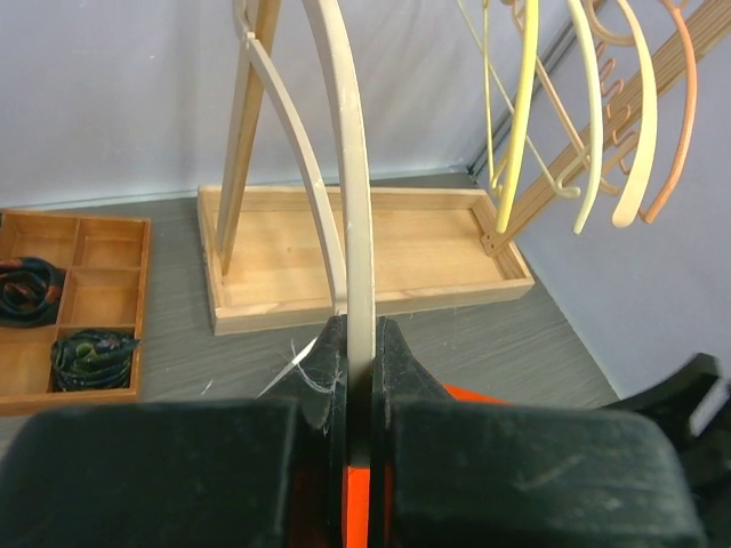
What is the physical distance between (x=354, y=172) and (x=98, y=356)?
48.2 centimetres

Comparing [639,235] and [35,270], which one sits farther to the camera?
[639,235]

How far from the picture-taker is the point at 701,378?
26.7 cm

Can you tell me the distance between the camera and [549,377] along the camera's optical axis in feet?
2.570

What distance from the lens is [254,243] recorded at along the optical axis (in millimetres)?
727

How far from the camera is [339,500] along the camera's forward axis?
65 millimetres

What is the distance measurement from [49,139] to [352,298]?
2.165 ft

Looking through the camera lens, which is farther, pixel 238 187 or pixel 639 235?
pixel 639 235

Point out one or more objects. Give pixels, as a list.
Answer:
- hanger (348, 171)

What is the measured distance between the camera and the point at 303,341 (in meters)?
0.666

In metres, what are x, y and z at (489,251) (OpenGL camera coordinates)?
(0.247, 0.048, -0.894)

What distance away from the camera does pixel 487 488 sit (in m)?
0.031

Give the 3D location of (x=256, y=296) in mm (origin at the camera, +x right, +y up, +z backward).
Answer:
(-165, -31, -675)

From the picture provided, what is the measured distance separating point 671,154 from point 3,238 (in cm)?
98.2

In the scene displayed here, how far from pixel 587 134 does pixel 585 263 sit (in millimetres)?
304

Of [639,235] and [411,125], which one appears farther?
[411,125]

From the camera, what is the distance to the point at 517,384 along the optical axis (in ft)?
2.470

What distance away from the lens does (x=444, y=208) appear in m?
0.926
